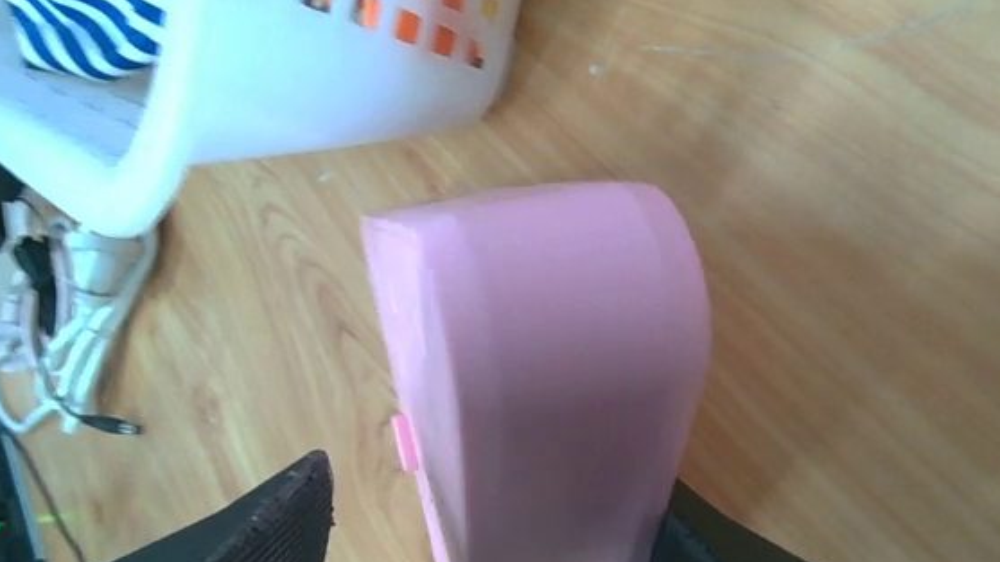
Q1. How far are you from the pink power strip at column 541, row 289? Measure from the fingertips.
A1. Approximately 6.6 cm

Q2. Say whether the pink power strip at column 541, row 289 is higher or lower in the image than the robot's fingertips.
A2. Higher

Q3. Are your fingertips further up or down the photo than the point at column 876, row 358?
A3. Down

